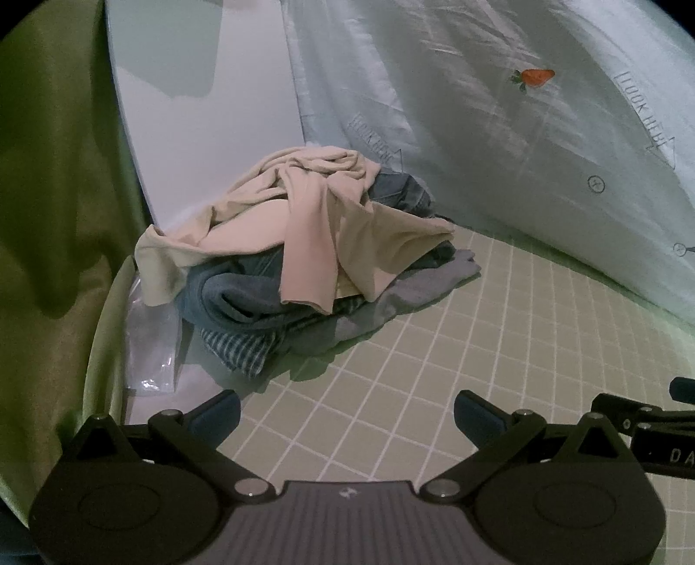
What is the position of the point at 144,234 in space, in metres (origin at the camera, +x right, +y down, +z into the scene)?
(-0.195, -0.077, 0.263)

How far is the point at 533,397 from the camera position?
29.4 centimetres

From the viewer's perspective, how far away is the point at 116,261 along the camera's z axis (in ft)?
1.382

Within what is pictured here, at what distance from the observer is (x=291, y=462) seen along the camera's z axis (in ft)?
0.838

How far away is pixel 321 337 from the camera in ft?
1.106

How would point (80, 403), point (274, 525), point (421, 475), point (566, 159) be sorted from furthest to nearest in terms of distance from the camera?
point (566, 159) > point (80, 403) > point (421, 475) > point (274, 525)

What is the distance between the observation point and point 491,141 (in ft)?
1.373

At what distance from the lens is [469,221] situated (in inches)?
22.14

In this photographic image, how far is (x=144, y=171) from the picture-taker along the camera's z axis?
37.8 cm

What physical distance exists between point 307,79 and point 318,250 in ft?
1.663

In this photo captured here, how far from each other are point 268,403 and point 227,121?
0.475 meters

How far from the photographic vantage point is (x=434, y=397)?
11.94 inches

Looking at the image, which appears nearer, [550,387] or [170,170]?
[550,387]

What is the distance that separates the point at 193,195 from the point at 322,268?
31.8cm

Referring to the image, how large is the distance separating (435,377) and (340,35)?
1.955 ft

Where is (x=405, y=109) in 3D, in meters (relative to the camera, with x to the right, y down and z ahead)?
(0.102, -0.352, 0.472)

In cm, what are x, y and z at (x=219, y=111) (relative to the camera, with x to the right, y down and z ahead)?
(-21.9, -35.0, 44.7)

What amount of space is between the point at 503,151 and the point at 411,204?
0.608 ft

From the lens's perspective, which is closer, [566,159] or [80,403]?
[80,403]

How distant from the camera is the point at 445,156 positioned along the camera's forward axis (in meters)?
0.493

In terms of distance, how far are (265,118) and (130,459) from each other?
0.640 meters

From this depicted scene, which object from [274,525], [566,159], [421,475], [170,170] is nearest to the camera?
[274,525]

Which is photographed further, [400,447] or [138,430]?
[400,447]
